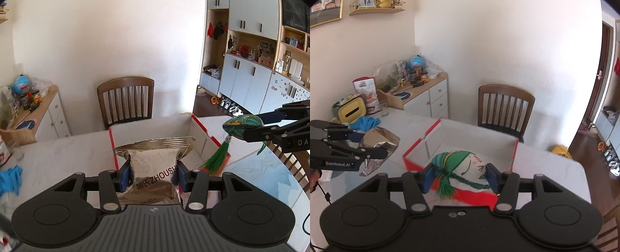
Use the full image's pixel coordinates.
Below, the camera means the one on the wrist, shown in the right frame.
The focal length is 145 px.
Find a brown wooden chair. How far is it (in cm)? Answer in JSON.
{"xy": [505, 108], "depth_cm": 117.1}
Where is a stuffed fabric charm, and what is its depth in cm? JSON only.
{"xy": [463, 165], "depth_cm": 13.0}
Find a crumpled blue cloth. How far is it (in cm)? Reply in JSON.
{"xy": [366, 122], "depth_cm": 62.0}
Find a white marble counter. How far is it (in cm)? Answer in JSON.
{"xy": [552, 167], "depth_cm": 45.9}
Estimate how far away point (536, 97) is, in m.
1.064
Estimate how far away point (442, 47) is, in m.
1.103
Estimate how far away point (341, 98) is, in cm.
66.7
